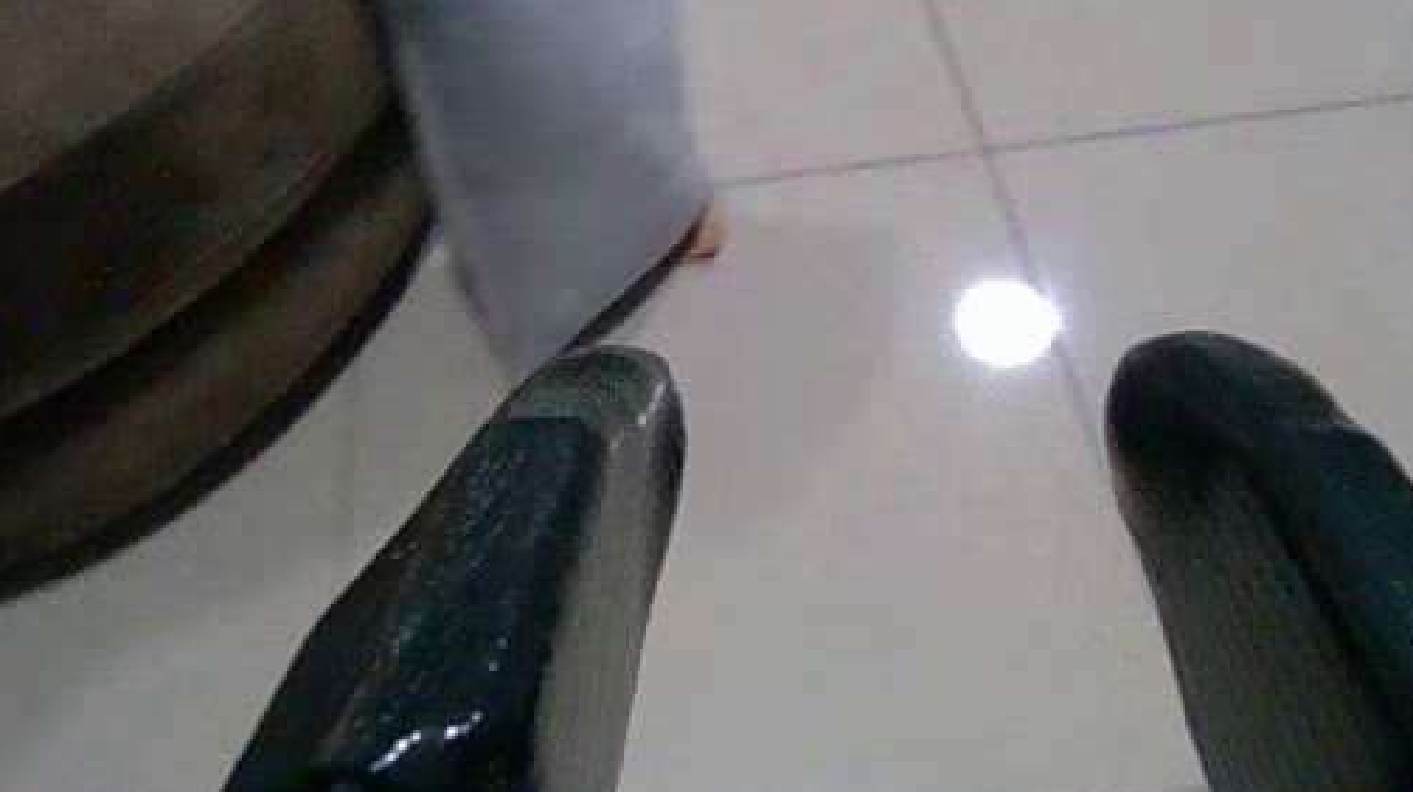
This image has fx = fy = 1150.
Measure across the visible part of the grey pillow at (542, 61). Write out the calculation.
Actual size ≈ 19.5 cm
Endpoints: (408, 108), (676, 15)
Size in pixels = √((676 − 408)² + (108 − 15)²) = 284 px
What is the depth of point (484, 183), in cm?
80.1
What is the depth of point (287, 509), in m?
0.843
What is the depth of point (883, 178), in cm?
102.8
